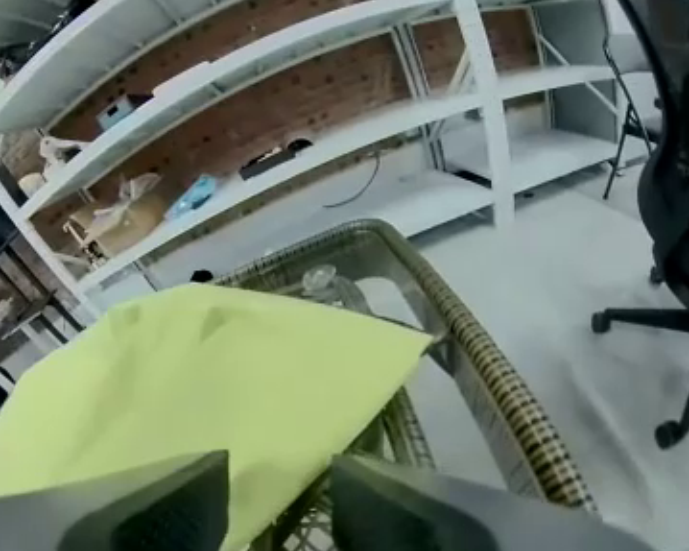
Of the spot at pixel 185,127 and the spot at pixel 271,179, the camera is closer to the spot at pixel 271,179.
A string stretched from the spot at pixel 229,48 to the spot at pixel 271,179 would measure 0.9 meters.
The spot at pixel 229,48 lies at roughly 1.2 meters from the camera.
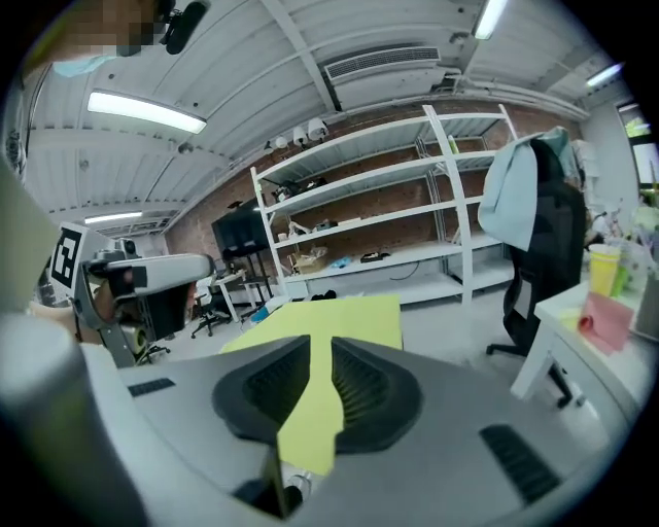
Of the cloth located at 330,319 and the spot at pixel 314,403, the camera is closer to the spot at pixel 314,403.
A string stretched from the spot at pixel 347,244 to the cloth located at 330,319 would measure 1.6 meters.
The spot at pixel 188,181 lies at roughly 2.4 meters from the camera.
